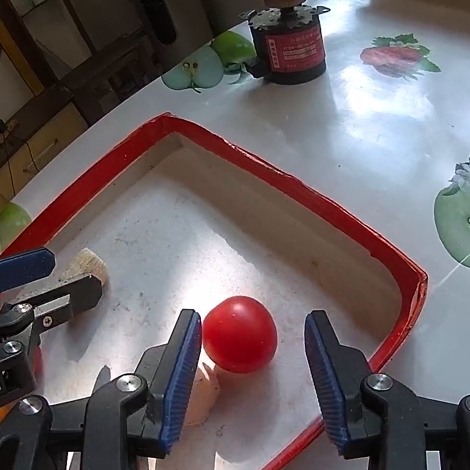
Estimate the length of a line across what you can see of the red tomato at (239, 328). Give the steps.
Physical span ≈ 3.3 cm
Opposite edges: (239, 295), (239, 373)
Apparent span = 373 - 295 = 78 px
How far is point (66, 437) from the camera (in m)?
0.062
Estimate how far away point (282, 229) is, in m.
0.182
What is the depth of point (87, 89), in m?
1.231
